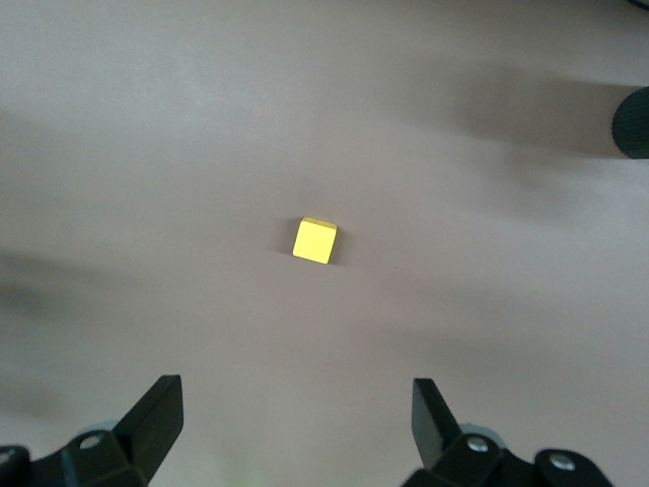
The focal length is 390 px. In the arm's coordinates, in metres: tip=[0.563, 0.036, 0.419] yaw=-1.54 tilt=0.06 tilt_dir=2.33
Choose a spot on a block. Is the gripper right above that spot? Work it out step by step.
Block: pixel (315, 240)
Spot straight below the gripper: (328, 245)
Offset right in the image ≈ -0.018 m
Offset up in the image ≈ 0.007 m
Image right, in the arm's axes = (cos(yaw), sin(yaw)) = (cos(-1.54), sin(-1.54)) = (0.031, -1.000)
Image up, in the arm's axes = (-sin(yaw), cos(yaw)) = (1.000, 0.031)
Move = offset right × image right + offset up × image up = -0.018 × (0.031, -1.000) + 0.007 × (1.000, 0.031) = (0.006, 0.018) m
New position = tip + move = (0.563, 0.036) + (0.006, 0.018) = (0.569, 0.054) m
Distance to move = √(0.006² + 0.018²) = 0.019 m
Lined up (within 0.02 m)? 0.019 < 0.02, so yes
